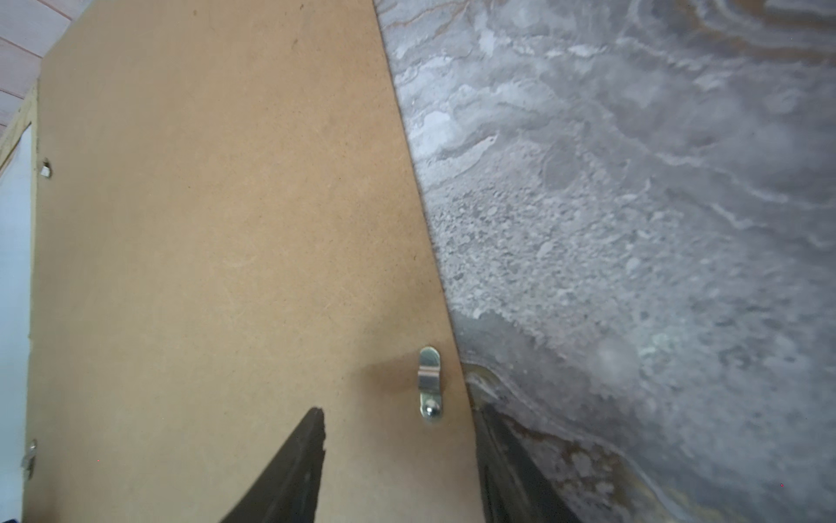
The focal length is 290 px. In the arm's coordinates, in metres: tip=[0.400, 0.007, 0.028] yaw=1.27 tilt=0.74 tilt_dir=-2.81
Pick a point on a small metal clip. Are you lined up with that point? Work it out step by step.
Small metal clip: pixel (428, 358)
Spot straight below the gripper: (410, 409)
Gap right in the image ≈ 0.006 m
Gap up in the image ≈ 0.018 m
Image right, in the arm's axes = (cos(yaw), sin(yaw)) = (cos(1.27), sin(1.27)) = (0.296, 0.955)
Image up, in the arm's axes = (-sin(yaw), cos(yaw)) = (-0.955, 0.296)
Move = gap right × image right + gap up × image up = 0.006 × (0.296, 0.955) + 0.018 × (-0.955, 0.296) = (-0.015, 0.011) m
Target = tip + move = (0.400, 0.007) + (-0.015, 0.011) = (0.385, 0.018) m
Length of the move = √((-0.015)² + 0.011²) = 0.019 m
Lined up (within 0.02 m)? 0.019 < 0.02, so yes
